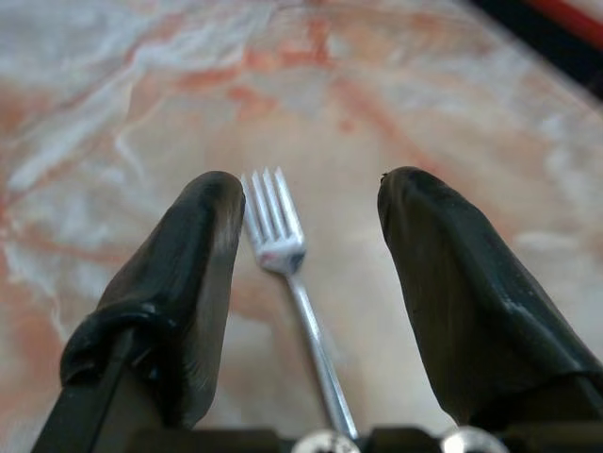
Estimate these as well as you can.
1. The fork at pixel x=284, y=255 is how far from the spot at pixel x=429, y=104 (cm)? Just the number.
17.0
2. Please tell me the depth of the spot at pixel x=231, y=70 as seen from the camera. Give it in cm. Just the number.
30.2
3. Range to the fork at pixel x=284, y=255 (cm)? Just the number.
18.2
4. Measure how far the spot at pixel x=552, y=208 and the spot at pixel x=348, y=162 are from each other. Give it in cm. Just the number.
11.7
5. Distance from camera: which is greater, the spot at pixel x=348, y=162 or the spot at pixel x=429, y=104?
spot at pixel x=429, y=104
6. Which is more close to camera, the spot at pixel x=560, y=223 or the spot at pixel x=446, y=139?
spot at pixel x=560, y=223
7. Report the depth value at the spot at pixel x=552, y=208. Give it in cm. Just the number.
20.9
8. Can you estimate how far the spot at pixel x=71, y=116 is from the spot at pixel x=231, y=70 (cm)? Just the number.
12.1
